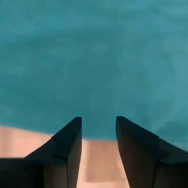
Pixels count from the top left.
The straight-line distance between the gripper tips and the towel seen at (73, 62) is 76 mm.
